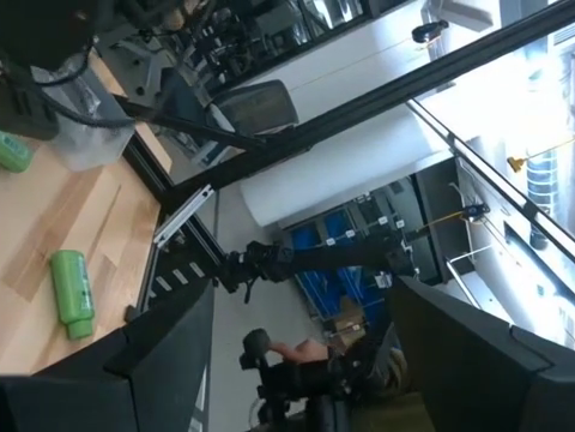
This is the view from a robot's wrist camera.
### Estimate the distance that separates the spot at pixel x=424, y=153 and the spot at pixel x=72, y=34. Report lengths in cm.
Around 476.9 centimeters, point to point.

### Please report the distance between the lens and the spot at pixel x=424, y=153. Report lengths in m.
The depth is 4.642 meters.

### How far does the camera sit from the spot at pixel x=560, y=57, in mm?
Looks like 3040 millimeters.

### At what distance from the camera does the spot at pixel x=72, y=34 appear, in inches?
Its depth is about 9.9 inches.

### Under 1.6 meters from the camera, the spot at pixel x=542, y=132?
no

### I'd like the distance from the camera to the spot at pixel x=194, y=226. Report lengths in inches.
Depth: 32.1 inches.

